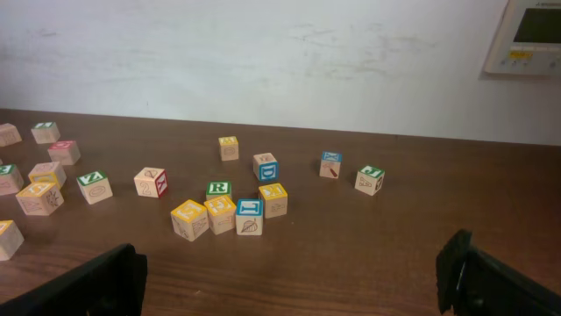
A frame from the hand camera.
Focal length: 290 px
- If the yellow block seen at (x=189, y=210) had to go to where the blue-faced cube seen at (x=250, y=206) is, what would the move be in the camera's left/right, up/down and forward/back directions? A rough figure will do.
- Right: 7 centimeters / up: 0 centimeters / forward: 1 centimeter.
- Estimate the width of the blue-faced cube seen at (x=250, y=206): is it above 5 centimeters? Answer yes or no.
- No.
